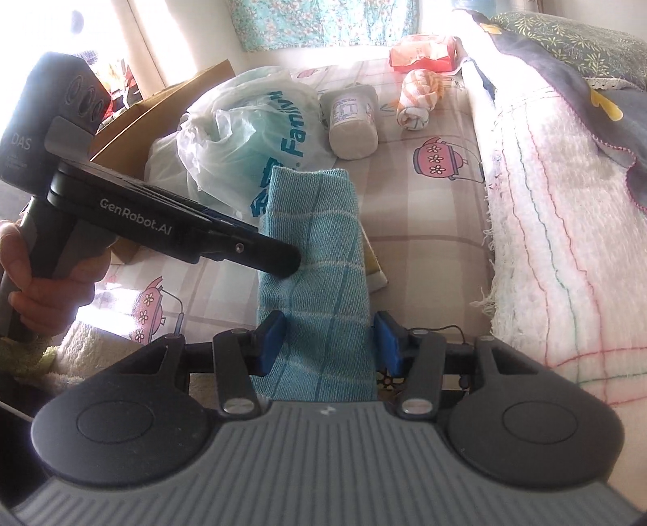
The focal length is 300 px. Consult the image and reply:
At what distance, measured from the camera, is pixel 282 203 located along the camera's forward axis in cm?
15.4

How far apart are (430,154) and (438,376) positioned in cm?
24.6

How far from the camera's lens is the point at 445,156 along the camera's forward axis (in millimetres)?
260

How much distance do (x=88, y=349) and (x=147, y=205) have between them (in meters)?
0.27

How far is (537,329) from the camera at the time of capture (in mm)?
99

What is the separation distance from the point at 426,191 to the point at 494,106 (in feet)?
0.50

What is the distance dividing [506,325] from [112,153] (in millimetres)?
379

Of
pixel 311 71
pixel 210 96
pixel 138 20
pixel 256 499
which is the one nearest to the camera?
pixel 256 499

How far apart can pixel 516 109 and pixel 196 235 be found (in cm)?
26.1

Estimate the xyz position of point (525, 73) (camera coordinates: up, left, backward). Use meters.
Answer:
(0.181, -0.207, -0.227)

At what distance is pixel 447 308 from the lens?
0.547ft

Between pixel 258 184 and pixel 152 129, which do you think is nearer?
pixel 258 184

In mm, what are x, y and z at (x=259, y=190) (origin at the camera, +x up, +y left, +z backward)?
(48, 59, -254)

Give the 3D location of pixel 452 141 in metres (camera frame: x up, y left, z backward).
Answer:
(0.107, -0.127, -0.277)

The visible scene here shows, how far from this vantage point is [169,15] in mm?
1173

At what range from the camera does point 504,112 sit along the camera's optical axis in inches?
8.68

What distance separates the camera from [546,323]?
0.321 ft

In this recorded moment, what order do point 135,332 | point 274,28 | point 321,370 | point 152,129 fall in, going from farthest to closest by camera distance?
point 274,28, point 152,129, point 135,332, point 321,370

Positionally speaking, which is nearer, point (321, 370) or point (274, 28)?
point (321, 370)

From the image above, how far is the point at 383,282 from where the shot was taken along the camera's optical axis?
18.2 centimetres

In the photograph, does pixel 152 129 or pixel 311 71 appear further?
pixel 311 71

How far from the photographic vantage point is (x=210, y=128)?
255mm
